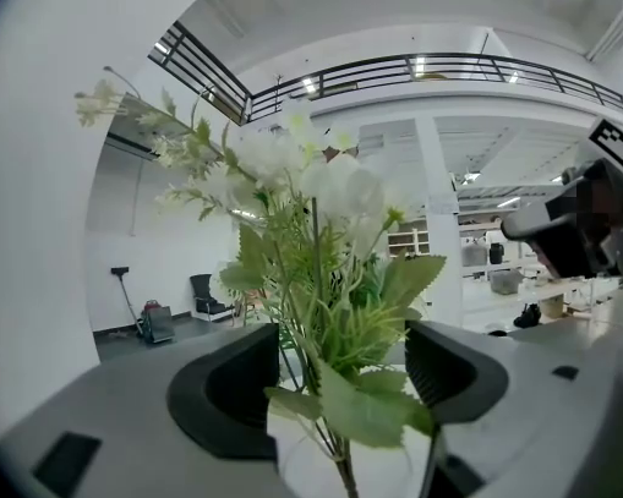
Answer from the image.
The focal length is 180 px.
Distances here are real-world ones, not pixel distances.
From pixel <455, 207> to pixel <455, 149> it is 1851mm.
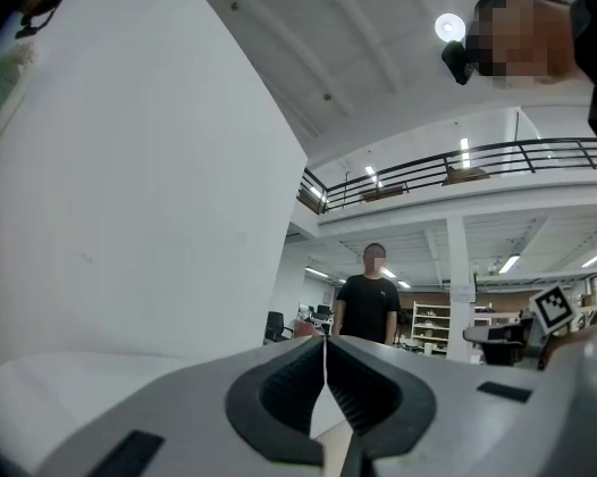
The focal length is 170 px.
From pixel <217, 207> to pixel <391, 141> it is 5874mm.
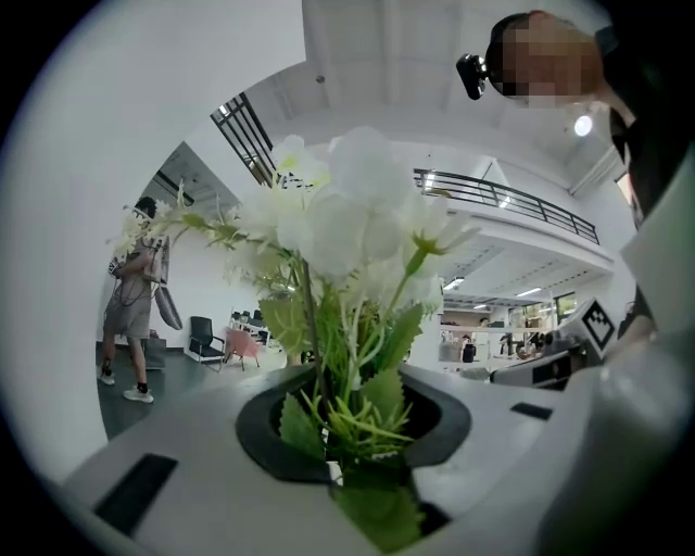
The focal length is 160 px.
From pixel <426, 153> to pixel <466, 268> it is 3480mm.
